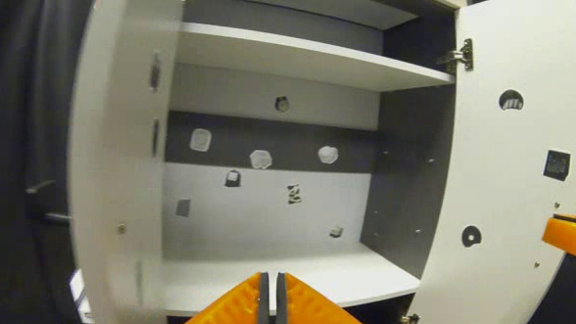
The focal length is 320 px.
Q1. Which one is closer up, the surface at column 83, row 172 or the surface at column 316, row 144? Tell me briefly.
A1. It's the surface at column 83, row 172.

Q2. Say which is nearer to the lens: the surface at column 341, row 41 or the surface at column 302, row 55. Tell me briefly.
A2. The surface at column 302, row 55 is closest.

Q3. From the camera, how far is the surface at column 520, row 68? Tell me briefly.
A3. It's 32.5 cm away.

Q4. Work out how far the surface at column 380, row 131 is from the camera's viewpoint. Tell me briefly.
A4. I'd estimate 68.2 cm.

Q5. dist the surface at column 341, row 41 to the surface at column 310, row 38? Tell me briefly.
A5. Around 7.5 cm.

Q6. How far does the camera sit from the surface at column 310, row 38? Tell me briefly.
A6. That's 62.2 cm.

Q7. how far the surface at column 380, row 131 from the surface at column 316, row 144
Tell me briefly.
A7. It's about 15.1 cm.

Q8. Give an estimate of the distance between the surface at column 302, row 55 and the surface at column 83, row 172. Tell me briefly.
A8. Approximately 35.0 cm.

